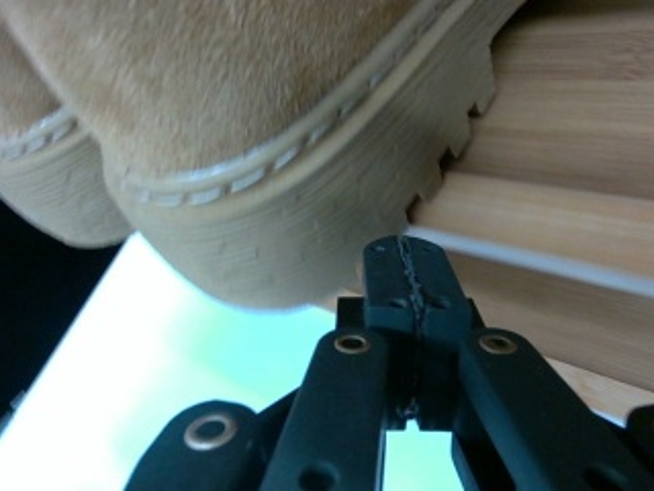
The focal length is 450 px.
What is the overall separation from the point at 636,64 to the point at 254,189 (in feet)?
0.392

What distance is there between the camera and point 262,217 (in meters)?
0.130

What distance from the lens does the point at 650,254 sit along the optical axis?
97mm

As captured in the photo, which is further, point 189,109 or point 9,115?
point 9,115

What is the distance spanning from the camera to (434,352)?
7.9 centimetres

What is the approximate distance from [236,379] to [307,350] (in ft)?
0.227

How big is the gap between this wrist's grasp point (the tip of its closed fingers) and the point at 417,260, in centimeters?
1.7

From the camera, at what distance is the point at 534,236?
113mm

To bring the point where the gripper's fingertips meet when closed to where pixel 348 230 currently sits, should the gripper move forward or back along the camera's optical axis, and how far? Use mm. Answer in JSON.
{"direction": "forward", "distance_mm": 27}

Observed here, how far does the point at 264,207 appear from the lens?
0.127 meters

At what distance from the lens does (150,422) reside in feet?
1.295

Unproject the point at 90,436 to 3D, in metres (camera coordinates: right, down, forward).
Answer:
(-0.214, 0.174, 0.420)

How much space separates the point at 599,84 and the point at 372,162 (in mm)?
74

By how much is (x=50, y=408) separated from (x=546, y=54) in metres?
0.525

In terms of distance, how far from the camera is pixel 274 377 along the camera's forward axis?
0.354 meters

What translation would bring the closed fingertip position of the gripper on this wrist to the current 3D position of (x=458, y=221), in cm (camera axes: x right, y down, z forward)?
(2.0, -1.3, 1.3)

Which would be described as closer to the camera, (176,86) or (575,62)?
(176,86)

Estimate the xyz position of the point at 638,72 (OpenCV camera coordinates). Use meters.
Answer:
(0.093, -0.051, 0.124)

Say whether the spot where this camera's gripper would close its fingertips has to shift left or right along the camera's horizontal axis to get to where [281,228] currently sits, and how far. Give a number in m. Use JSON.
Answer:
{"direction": "left", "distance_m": 0.031}

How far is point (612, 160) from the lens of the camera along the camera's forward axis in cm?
11.7

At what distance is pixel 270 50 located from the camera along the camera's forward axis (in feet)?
0.353

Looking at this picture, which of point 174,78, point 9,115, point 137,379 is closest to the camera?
point 174,78

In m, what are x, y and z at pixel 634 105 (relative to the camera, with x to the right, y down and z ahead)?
(0.089, -0.040, 0.121)

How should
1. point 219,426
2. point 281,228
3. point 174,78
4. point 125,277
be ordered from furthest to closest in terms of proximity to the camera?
point 125,277 > point 281,228 > point 174,78 > point 219,426

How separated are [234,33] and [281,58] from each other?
0.012m

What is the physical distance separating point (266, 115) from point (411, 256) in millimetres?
53

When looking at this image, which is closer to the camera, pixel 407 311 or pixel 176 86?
pixel 407 311
